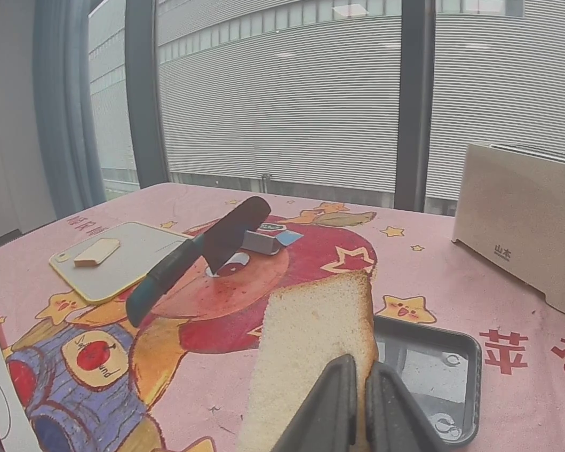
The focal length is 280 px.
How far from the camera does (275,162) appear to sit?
1.226m

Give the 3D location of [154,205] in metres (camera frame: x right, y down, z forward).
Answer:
(-0.328, -0.049, 0.713)

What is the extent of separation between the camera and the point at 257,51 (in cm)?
107.6

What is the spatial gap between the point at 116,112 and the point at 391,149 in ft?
6.412

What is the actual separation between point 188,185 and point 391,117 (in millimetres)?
702

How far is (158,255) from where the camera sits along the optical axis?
44.6 centimetres

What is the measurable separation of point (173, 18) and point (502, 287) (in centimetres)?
182.1

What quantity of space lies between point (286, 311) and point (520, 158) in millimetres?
314

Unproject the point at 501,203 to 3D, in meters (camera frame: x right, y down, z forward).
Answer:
(0.268, -0.028, 0.273)

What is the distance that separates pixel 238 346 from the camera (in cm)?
25.8

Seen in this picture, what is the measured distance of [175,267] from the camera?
305 millimetres

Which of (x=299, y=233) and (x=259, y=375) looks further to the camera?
(x=299, y=233)

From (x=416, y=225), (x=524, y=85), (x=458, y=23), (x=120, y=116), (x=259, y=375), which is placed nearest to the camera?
(x=259, y=375)

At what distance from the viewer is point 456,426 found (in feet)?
0.451

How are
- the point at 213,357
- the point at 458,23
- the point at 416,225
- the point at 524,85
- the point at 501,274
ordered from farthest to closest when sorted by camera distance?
the point at 458,23
the point at 524,85
the point at 416,225
the point at 501,274
the point at 213,357

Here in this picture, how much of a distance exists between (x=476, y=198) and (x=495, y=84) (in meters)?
0.582

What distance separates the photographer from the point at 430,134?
0.740 m

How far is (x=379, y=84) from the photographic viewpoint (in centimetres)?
84.3

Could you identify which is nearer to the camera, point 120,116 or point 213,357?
point 213,357

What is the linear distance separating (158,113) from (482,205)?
175.6cm

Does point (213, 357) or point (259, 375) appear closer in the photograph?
point (259, 375)

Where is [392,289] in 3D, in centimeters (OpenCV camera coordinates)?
(12.5, 7.6, 30.1)

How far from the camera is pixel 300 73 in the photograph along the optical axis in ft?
3.293
